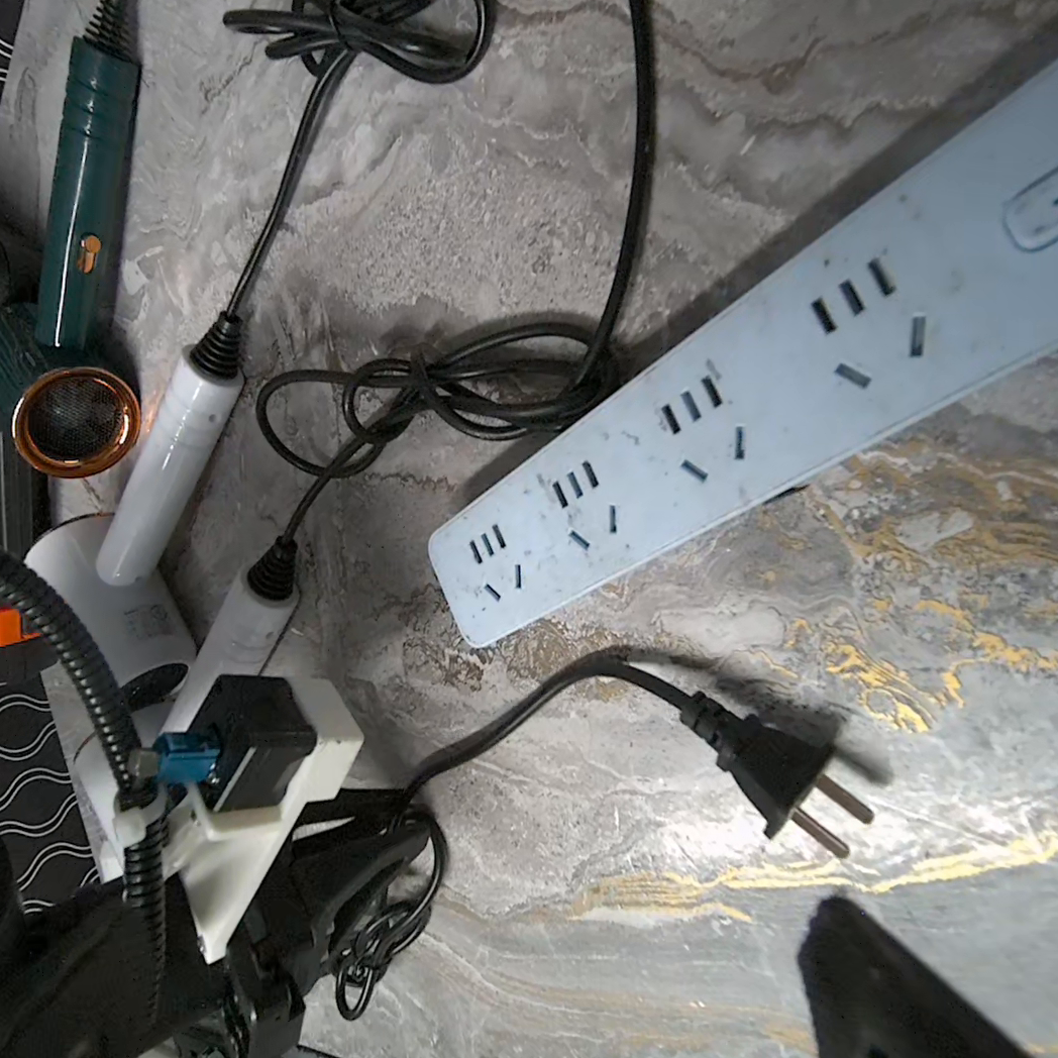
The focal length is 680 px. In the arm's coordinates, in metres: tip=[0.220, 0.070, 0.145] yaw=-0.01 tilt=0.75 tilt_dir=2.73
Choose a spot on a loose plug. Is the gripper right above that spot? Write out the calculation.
Loose plug: at (781, 775)
Spot straight below the gripper: (795, 669)
Offset right in the image ≈ 0.001 m
Offset up in the image ≈ -0.028 m
Image right, in the arm's axes = (cos(yaw), sin(yaw)) = (cos(-0.01), sin(-0.01)) = (1.000, -0.010)
Image up, in the arm's axes = (-sin(yaw), cos(yaw)) = (0.010, 1.000)
Move = offset right * image right + offset up * image up = 0.001 * (1.000, -0.010) + (-0.028) * (0.010, 1.000) = (0.001, -0.028) m
Goal = tip + move = (0.220, 0.070) + (0.001, -0.028) = (0.221, 0.042) m
Distance to move = sqrt(0.001^2 + (-0.028)^2) = 0.028 m
Lined up (within 0.02 m)? 0.028 >= 0.02, so no
